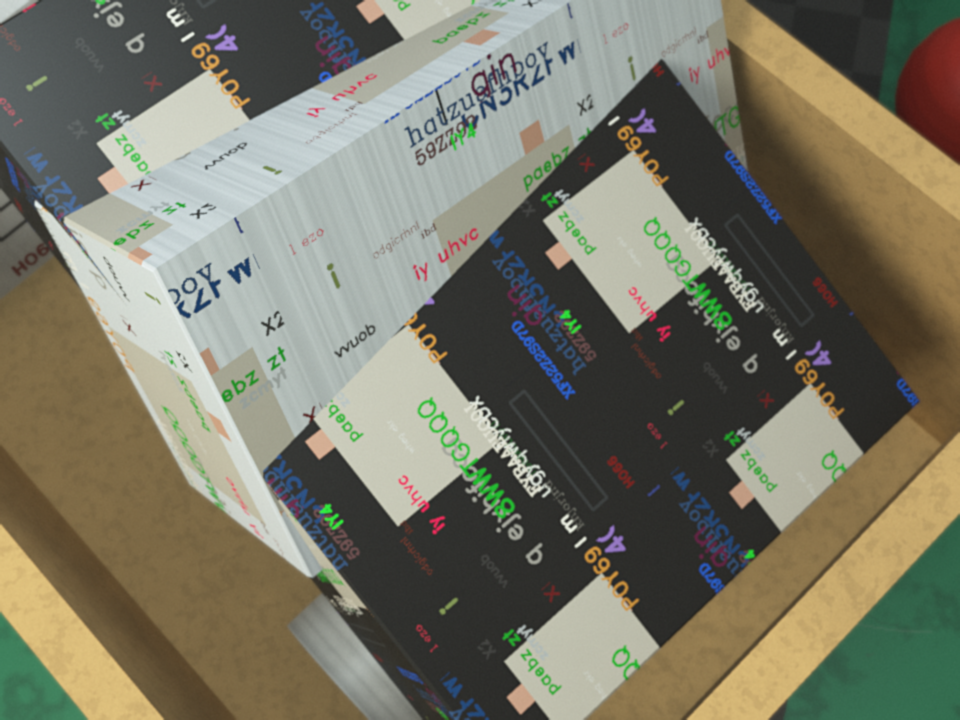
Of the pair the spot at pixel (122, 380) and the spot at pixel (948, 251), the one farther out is the spot at pixel (122, 380).
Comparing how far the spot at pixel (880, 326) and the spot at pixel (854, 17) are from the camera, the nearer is the spot at pixel (880, 326).
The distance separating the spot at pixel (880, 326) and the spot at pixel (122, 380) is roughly 10 inches.
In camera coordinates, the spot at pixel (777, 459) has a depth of 13 inches.
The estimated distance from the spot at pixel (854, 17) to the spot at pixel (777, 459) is 10 inches.
